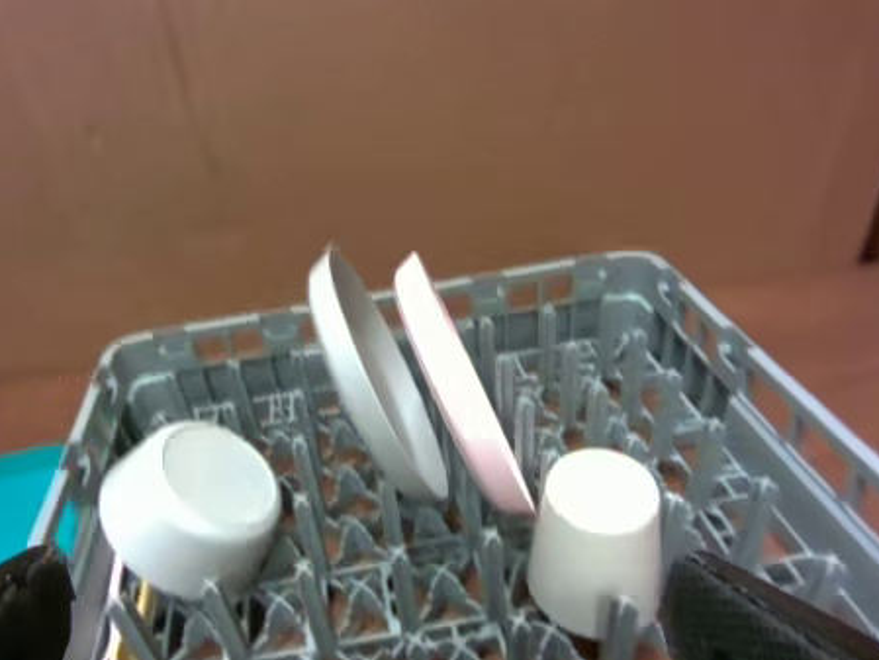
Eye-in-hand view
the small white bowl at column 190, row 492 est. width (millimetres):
107
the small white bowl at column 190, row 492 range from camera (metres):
0.38
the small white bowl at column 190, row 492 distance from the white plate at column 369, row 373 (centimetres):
13
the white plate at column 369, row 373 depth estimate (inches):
14
